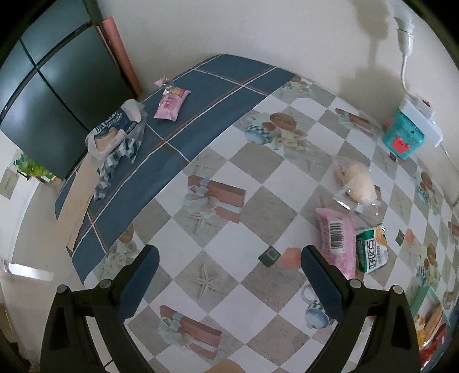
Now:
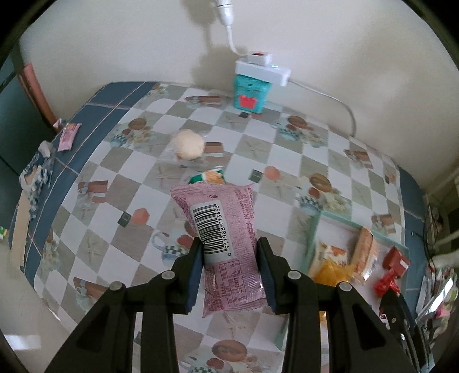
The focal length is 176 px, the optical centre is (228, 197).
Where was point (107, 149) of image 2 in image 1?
[240, 141]
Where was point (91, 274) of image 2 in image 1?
[195, 310]
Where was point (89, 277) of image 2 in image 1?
[190, 312]
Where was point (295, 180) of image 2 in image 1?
[420, 249]
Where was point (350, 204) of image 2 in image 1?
[439, 278]
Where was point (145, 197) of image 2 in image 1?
[302, 234]
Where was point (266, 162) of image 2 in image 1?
[408, 224]
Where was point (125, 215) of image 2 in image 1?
[271, 250]
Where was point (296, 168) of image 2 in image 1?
[422, 235]
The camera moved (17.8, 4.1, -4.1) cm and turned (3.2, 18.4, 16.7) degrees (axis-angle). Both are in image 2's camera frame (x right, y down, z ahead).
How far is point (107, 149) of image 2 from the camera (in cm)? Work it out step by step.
Same point in image 1: (240, 141)
Lens distortion: too large to triangulate
Depth: about 31.3 cm
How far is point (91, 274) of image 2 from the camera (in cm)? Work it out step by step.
Same point in image 1: (195, 310)
Lens distortion: too large to triangulate
Depth: about 20.7 cm
